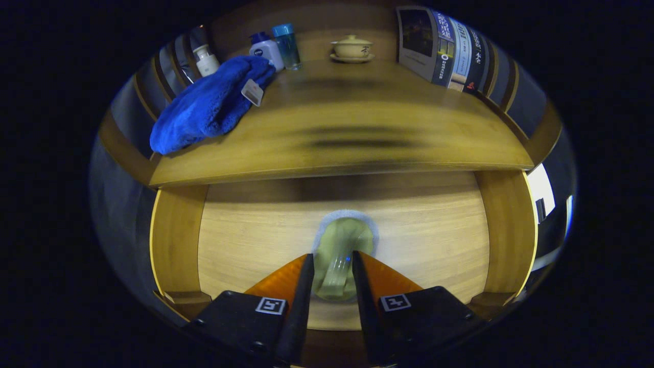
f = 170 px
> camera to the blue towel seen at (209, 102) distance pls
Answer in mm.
107 millimeters
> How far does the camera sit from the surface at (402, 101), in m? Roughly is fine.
0.15 meters
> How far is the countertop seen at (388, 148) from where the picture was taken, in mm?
118 millimeters
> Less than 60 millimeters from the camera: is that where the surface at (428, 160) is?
No
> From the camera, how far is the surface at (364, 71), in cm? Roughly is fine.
21 centimeters
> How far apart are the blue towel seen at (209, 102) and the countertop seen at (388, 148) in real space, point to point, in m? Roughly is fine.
0.17 meters
